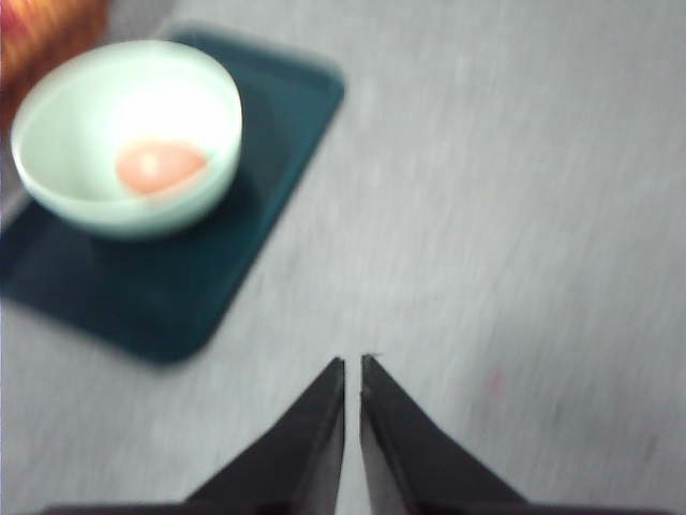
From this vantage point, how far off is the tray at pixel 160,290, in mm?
309

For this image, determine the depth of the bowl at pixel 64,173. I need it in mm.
311

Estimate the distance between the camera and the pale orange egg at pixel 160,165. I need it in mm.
325

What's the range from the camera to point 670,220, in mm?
356

